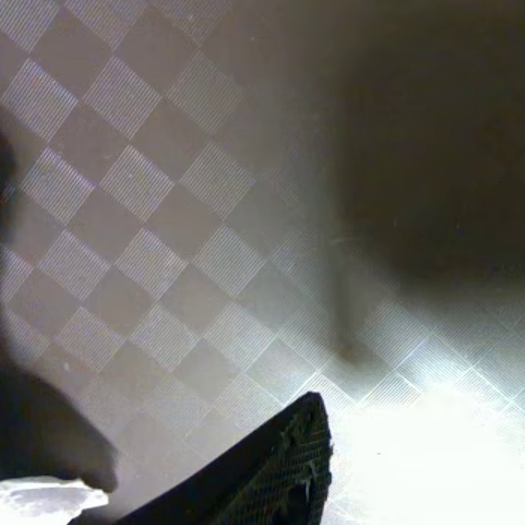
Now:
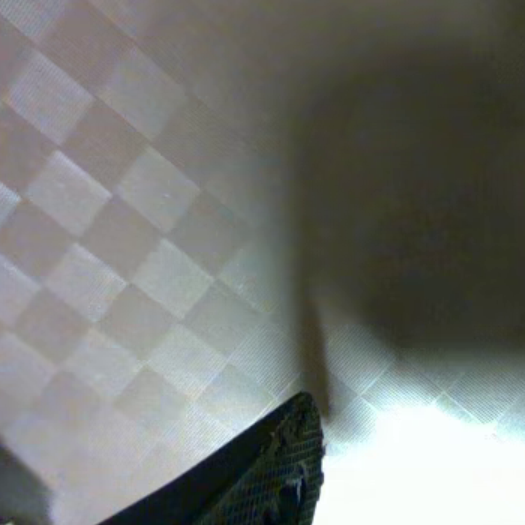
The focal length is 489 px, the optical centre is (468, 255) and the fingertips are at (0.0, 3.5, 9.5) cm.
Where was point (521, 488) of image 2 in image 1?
out of view
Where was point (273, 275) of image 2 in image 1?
[319, 258]
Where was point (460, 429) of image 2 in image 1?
[484, 402]
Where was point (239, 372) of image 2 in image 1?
[286, 346]
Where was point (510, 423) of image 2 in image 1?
out of view
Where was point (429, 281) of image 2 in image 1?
[461, 265]
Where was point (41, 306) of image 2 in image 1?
[110, 284]
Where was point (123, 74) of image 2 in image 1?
[189, 76]
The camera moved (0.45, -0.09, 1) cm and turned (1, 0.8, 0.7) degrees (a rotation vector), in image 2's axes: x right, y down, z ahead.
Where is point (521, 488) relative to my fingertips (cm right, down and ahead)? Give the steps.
Same point in image 1: out of view, so can't triangulate
Depth ≈ 10.7 cm
Right of the camera = (x − centre x) × depth ÷ focal length = (521 − 468) × 10.7 ÷ 489 = 1.2 cm
Down from the camera = (y − centre y) × depth ÷ focal length = (488 − 255) × 10.7 ÷ 489 = 5.1 cm
From the fingertips = (right, down, depth) − fingertips = (1.2, 5.1, 10.7) − (0.0, 3.5, 9.5) = (1.2, 1.6, 1.2) cm
Between the fingers? no
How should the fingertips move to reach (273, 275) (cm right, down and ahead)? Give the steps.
Same point in image 1: (319, 258)
Lens distortion: small
Without the rotation = (319, 258) rotated by (-1, -0.8, -0.7) degrees = (312, 268)
Shift in x = 312 − 273 = 39 px
Pixels from centre = 312 − 468 = -156 px
Depth = (focal length × move right − pixels from centre × move ahead) ÷ shift = (489 × 0.45 − (-156) × 1) ÷ 39 = (220.05 − (-156)) ÷ 39 = 376.05 ÷ 39 = 9.6 cm
Right of the camera = (x − centre x) × depth ÷ focal length = (273 − 468) × 9.6 ÷ 489 = -3.8 cm
Down from the camera = (y − centre y) × depth ÷ focal length = (275 − 255) × 9.6 ÷ 489 = 0.4 cm
From the fingertips = (right, down, depth) − fingertips = (-3.8, 0.4, 9.6) − (0.0, 3.5, 9.5) = (-3.8, -3.1, 0.1) cm
Between the fingers? no
